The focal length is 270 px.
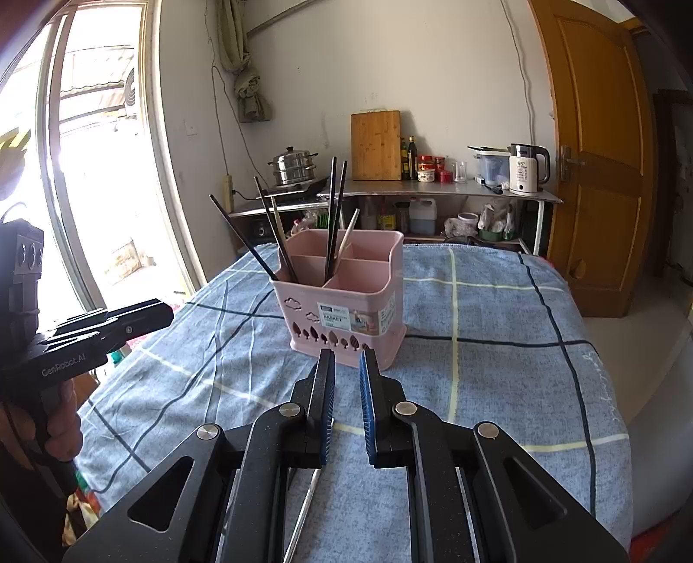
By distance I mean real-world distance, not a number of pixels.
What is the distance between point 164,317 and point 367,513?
222 millimetres

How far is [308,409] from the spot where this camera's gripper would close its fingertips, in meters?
0.049

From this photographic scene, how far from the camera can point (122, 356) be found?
938 mm

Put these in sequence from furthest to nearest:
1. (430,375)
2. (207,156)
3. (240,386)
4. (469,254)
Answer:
1. (207,156)
2. (469,254)
3. (240,386)
4. (430,375)

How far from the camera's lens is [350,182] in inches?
59.44

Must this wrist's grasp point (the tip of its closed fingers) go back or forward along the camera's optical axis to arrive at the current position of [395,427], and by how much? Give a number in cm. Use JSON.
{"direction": "back", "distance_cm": 5.6}

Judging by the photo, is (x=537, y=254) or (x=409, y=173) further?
(x=409, y=173)

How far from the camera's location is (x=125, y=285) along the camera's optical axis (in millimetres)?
2701

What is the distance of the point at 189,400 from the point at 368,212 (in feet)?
4.742

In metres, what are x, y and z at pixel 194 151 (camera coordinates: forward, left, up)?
(1.173, 0.842, 0.784)

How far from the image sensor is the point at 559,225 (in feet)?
3.305

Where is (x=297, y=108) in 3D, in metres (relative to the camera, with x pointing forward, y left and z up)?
(1.455, 0.316, 1.219)

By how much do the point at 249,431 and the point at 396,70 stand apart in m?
1.768

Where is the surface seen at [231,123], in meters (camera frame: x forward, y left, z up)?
(1.355, 0.725, 1.078)

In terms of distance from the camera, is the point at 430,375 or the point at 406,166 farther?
the point at 406,166

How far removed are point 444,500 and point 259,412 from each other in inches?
10.75

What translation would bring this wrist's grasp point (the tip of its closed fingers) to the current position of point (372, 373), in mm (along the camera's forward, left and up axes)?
(-31, -9, 5)

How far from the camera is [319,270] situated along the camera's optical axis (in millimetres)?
328

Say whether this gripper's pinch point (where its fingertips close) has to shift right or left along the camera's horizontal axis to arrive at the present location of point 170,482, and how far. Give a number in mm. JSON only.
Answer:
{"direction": "left", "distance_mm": 49}

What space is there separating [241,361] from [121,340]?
224mm

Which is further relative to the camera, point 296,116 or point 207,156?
point 296,116

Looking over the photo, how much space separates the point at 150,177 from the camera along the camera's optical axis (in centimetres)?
109.5

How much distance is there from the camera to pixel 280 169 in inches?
54.36

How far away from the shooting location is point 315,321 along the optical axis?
1.036ft

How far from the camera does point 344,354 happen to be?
325mm

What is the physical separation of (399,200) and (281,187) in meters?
0.689

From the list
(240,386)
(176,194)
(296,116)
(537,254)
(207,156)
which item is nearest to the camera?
(240,386)
